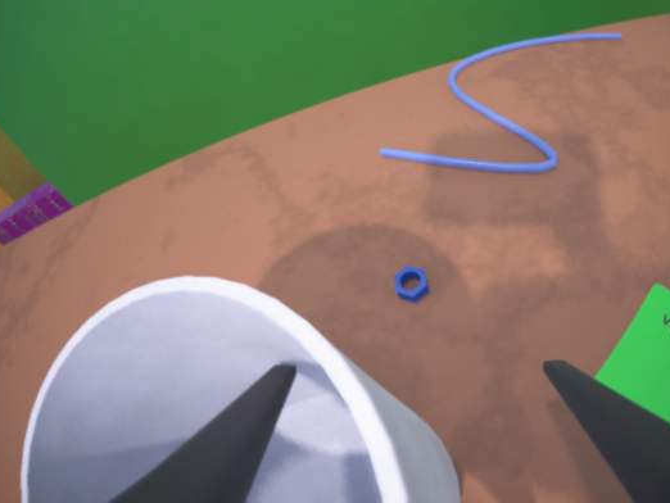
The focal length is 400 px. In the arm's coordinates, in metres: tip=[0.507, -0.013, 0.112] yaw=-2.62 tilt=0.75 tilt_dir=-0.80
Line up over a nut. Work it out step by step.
Nut: pixel (407, 276)
Going straight down, the gripper lands at: (439, 398)
Offset right in the picture ≈ -0.010 m
Offset up in the picture ≈ 0.052 m
Picture right, in the arm's axes = (cos(yaw), sin(yaw)) = (cos(-2.62), sin(-2.62)) = (-0.867, -0.498)
Picture up, in the arm's axes = (-sin(yaw), cos(yaw)) = (0.498, -0.867)
Move = offset right × picture right + offset up × picture up = -0.010 × (-0.867, -0.498) + 0.052 × (0.498, -0.867) = (0.035, -0.040) m
Goal = tip + move = (0.507, -0.013) + (0.035, -0.040) = (0.542, -0.053) m
Distance to move = √(0.035² + (-0.040)²) = 0.053 m
Lined up before moving (within 0.02 m)? 0.053 ≥ 0.02, so no
